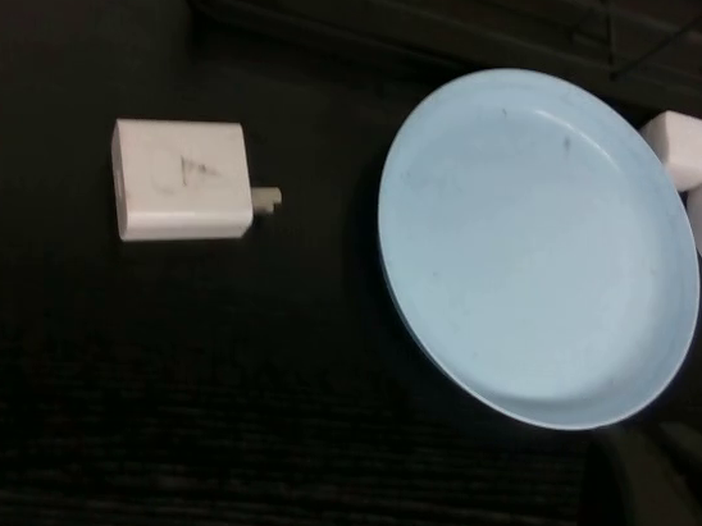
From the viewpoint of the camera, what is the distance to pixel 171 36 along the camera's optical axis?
379mm

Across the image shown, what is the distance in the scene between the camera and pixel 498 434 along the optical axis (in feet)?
1.227

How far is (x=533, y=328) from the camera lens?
40.3cm

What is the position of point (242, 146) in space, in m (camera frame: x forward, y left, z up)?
(0.339, 0.047, 0.051)

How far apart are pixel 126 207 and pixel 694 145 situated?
330mm

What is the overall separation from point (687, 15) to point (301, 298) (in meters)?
0.348

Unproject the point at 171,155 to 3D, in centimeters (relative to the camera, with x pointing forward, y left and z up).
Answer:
(32.6, 7.5, 4.5)

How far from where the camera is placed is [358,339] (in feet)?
1.189

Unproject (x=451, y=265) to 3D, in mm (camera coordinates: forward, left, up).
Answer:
(398, -52, -1)

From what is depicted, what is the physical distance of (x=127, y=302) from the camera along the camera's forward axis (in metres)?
0.326

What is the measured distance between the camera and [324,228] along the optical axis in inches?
14.77

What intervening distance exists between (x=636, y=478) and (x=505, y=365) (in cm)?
30.0

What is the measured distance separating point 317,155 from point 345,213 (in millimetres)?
33

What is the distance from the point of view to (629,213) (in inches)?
17.83

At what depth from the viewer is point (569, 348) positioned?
407 millimetres

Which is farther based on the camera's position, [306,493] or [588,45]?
[588,45]

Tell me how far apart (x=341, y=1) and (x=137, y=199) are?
6.29 inches

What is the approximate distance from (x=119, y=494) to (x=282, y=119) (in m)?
0.192

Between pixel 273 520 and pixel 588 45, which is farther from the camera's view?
pixel 588 45

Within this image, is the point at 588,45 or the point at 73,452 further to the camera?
the point at 588,45

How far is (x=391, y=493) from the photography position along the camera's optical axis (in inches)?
13.55
